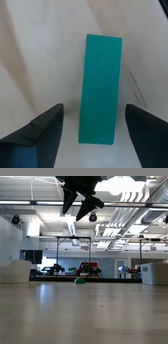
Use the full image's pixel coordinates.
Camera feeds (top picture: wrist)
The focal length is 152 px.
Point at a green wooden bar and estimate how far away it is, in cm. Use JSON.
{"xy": [101, 88], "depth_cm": 10.1}
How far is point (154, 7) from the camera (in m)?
0.12
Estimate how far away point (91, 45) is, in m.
0.10
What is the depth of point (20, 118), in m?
0.11
